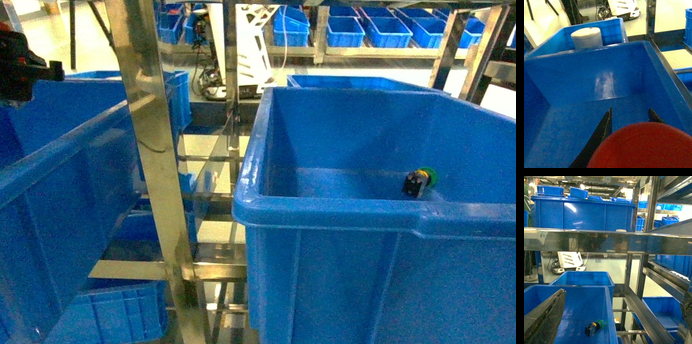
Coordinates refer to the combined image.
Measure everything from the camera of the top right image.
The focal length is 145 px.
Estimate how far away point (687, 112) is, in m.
0.170
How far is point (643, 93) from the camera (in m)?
0.437
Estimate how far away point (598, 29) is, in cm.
70.6
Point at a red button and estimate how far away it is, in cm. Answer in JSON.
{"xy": [654, 148], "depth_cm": 6.6}
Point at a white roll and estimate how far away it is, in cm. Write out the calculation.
Position in the image: (586, 37)
Edges: (572, 40), (601, 35)
Span in pixels = sqrt((601 - 572)^2 + (40 - 35)^2) = 29 px
True span: about 14.1 cm
Distance from the camera = focal length * true span / span in pixels = 145 * 14.1 / 29 = 70.5 cm
